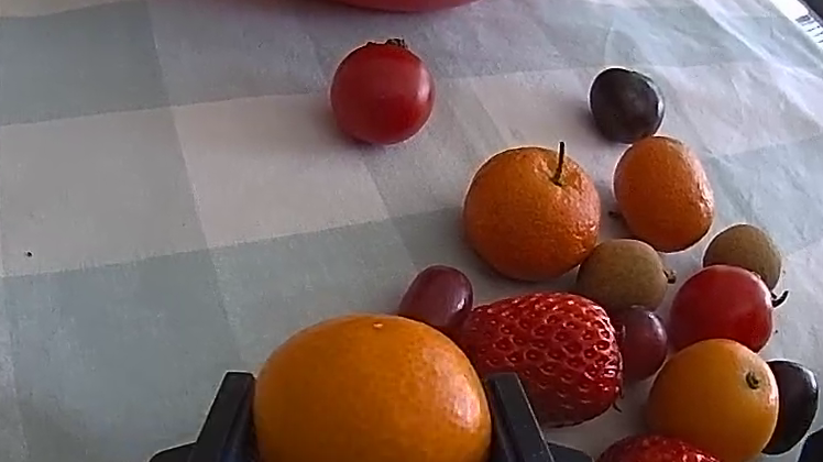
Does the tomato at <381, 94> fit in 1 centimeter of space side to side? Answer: no
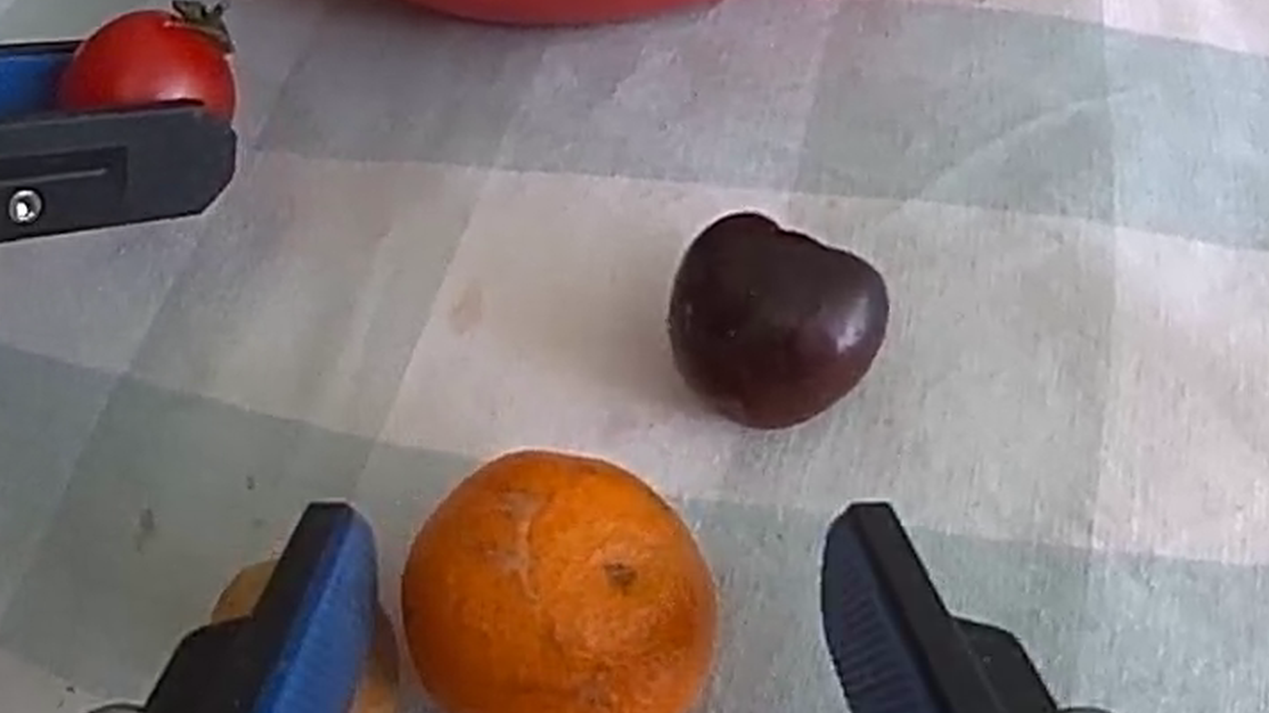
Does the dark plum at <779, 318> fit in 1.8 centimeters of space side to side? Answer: no
